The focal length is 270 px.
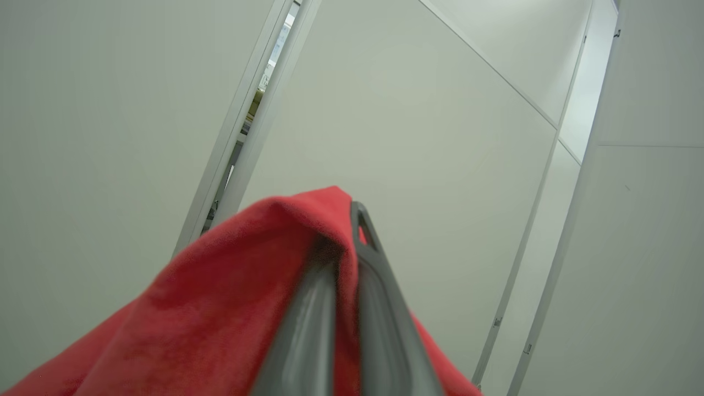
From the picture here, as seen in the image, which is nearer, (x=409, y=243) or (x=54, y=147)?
(x=54, y=147)

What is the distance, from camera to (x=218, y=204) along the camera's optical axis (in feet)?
1.632

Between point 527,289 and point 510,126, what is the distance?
625mm

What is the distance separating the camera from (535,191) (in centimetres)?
105.6

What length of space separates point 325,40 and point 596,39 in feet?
3.795

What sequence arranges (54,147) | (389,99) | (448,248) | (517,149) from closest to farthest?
(54,147) → (389,99) → (448,248) → (517,149)

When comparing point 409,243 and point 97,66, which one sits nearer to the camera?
point 97,66

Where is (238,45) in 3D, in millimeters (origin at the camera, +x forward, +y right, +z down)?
(463, -193, -263)

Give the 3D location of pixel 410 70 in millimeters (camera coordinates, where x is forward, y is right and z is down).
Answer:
(645, 146, -305)

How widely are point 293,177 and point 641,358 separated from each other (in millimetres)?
1061

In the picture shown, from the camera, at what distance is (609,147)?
0.887m

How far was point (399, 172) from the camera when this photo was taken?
2.279 ft

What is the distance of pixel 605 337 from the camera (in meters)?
0.773

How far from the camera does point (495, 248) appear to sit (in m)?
0.973

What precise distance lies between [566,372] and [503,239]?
17.83 inches

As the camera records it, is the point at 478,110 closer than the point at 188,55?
No

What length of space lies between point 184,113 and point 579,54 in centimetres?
134.3

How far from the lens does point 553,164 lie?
3.213 feet

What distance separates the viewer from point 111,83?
1.268ft

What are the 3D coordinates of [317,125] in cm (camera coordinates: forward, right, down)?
(56.1, -6.7, -14.8)

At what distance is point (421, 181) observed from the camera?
73.7 centimetres

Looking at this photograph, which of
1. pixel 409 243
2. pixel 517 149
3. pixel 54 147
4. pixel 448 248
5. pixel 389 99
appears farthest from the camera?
pixel 517 149

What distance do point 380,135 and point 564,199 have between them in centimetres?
89.6
